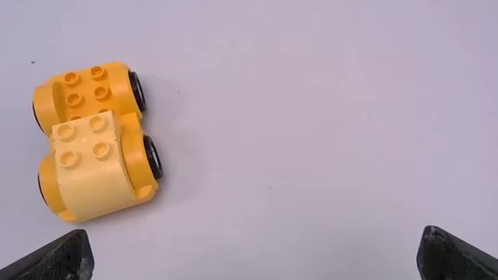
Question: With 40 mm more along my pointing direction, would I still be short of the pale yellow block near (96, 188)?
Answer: yes

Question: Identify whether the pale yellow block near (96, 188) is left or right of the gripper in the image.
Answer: left

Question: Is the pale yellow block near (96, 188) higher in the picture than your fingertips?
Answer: yes

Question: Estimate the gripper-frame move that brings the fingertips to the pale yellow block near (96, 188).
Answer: left by 81 mm, down by 30 mm and forward by 67 mm

